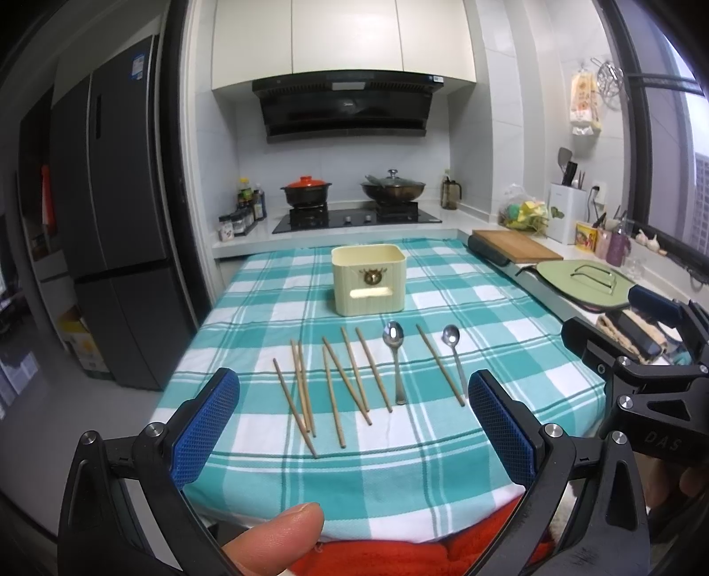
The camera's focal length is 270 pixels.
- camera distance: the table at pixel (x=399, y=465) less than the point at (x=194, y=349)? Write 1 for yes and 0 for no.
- 1
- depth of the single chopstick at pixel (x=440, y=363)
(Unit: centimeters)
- 45.5 centimeters
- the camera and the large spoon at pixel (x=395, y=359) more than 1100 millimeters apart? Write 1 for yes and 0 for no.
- 0
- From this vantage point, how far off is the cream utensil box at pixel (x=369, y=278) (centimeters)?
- 57.6 centimeters
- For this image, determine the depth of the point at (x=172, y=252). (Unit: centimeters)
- 94.0 centimeters
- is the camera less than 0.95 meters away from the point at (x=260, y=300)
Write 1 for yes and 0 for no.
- 1
